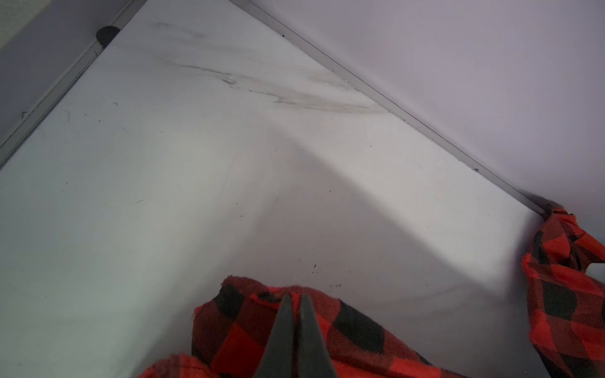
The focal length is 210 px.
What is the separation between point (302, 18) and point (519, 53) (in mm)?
236

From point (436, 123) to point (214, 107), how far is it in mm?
308

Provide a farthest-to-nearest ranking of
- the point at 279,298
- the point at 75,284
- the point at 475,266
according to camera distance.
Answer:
1. the point at 475,266
2. the point at 75,284
3. the point at 279,298

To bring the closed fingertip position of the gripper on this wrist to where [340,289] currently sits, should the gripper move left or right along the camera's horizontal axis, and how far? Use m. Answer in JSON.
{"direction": "right", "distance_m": 0.048}

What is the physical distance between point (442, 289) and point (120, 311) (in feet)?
1.17

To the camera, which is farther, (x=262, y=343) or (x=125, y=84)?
(x=125, y=84)

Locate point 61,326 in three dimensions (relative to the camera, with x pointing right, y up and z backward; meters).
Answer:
(-0.199, -0.110, -0.178)

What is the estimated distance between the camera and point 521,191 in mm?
348

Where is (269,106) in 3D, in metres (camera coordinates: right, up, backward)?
(-0.034, 0.089, -0.253)

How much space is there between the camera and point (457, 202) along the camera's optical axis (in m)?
0.30

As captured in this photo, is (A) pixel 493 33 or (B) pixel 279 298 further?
(A) pixel 493 33

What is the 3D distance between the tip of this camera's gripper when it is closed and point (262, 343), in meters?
0.03

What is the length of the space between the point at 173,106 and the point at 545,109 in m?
0.41

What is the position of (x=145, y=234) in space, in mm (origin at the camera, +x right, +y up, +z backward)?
(-146, -43, -203)

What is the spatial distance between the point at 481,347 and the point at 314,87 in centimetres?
38.3

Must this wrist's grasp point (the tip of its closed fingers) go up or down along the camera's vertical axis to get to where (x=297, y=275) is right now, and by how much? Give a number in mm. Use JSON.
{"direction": "down", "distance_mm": 40}

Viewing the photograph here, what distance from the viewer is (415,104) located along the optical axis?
30.4 cm

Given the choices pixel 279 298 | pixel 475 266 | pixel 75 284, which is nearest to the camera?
pixel 279 298

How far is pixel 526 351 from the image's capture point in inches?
11.56

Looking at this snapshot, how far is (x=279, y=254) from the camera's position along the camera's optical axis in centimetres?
23.0

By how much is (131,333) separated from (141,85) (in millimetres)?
225

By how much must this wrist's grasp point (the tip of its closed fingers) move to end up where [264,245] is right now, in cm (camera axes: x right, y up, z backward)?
(-3.6, -0.9, -13.4)

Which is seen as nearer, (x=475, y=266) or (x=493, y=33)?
(x=493, y=33)

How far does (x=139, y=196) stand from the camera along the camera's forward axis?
20.6 cm

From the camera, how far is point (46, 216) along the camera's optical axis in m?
0.19

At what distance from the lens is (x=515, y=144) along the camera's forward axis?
288 mm

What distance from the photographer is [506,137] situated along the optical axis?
286 millimetres
